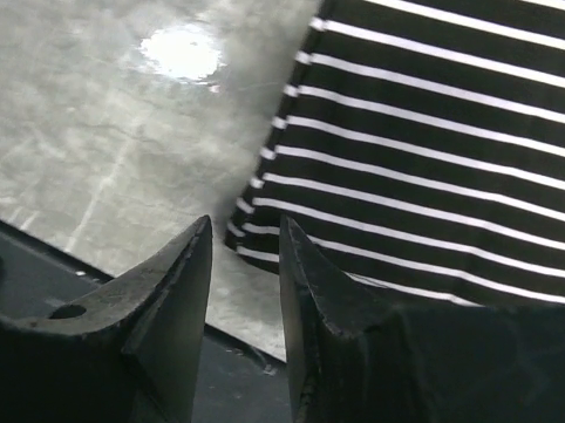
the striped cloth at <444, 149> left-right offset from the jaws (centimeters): 6.2 to the right
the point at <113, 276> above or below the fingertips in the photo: below
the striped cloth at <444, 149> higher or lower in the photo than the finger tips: higher
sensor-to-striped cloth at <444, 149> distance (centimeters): 14.1
